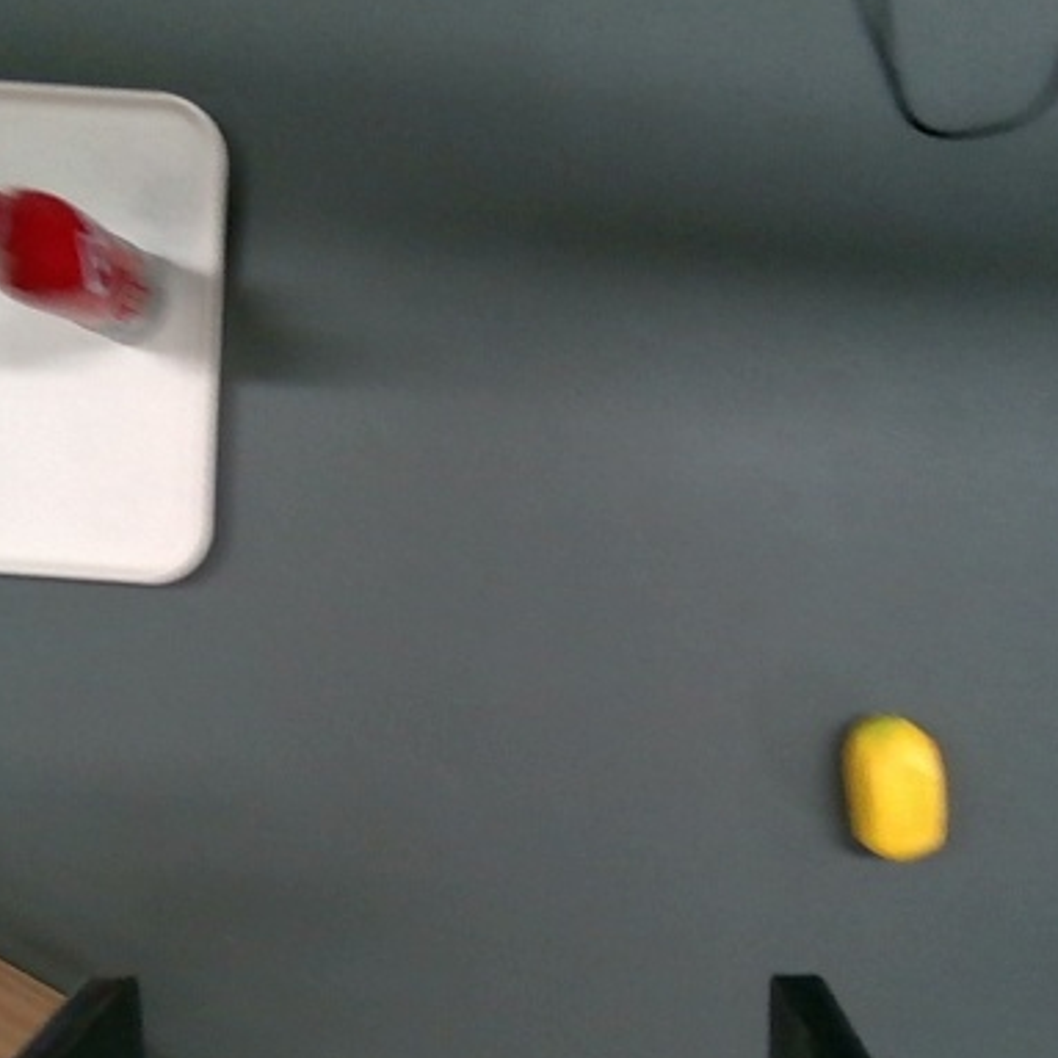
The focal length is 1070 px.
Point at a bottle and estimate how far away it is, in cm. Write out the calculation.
Pixel: (45, 255)
Endpoints: (4, 291), (63, 201)
Span in pixels = √((63 − 4)² + (291 − 201)²) = 108 px
Real span ≈ 4.9 cm
Depth = focal length × real span / span in pixels = 1070 × 4.9 / 108 = 48.5 cm
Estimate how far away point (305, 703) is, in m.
0.616
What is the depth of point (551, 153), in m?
0.584
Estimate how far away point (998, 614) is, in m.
0.612
